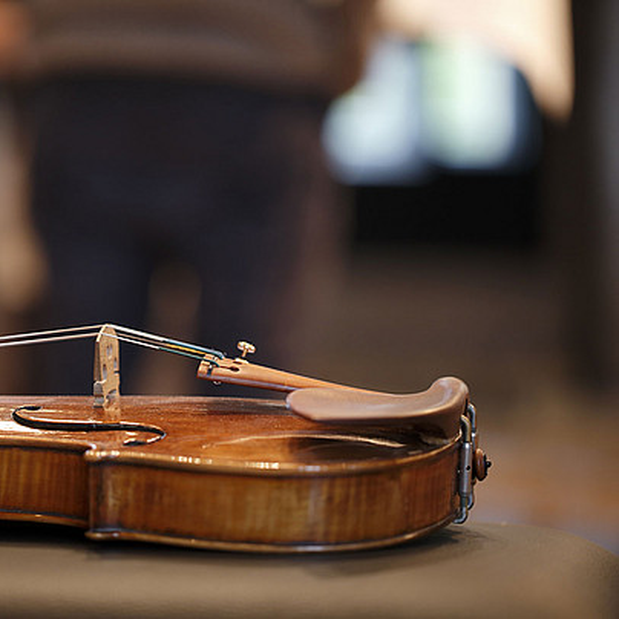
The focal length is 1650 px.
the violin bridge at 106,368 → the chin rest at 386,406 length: 143 mm.
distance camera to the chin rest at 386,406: 643 mm.
